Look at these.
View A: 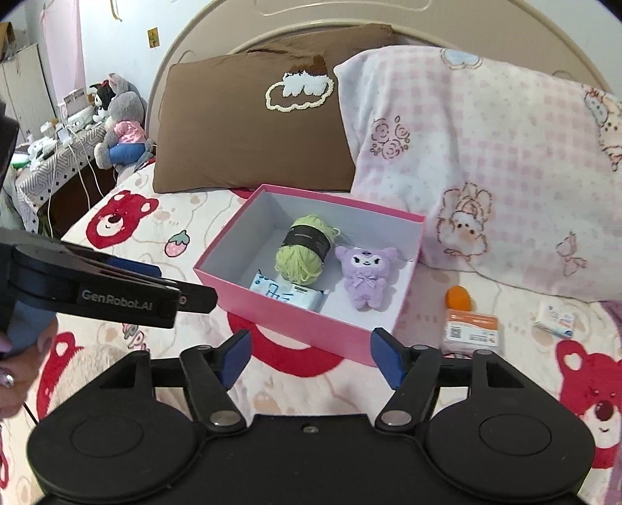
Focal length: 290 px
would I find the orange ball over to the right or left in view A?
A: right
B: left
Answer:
A
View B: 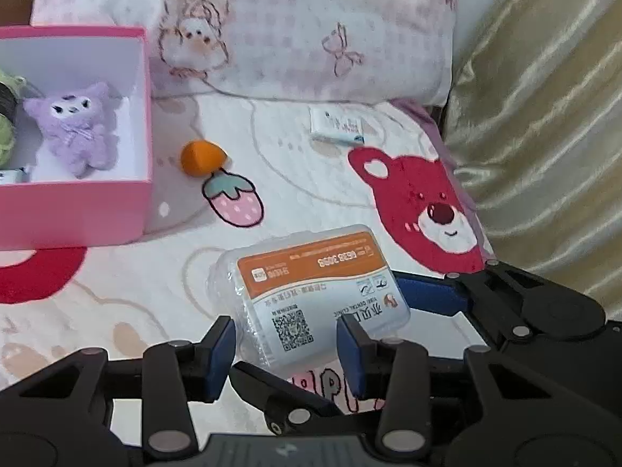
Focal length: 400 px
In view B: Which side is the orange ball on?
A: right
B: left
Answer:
B
